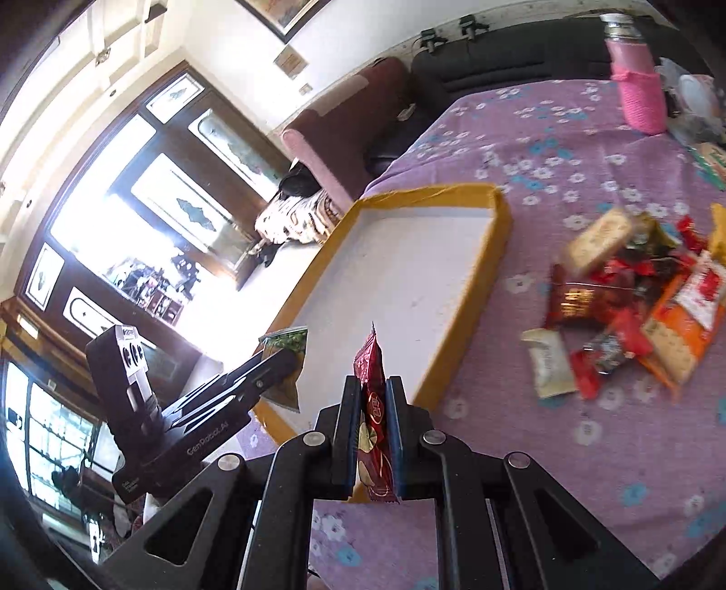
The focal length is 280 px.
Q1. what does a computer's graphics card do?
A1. It processes and renders images for the display.

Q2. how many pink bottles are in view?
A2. There is one pink bottle.

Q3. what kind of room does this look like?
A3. It looks like a living room with a dark sofa and big glass-paned doors.

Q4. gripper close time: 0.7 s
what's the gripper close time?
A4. The gripper close time is 0.7 s.

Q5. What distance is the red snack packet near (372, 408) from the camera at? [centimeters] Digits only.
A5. 10.9

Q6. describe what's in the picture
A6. A black gripper holds a shiny red packet near a white tray with a yellow rim, with a pile of snack packets and a pink bottle on a purple flowered cloth.

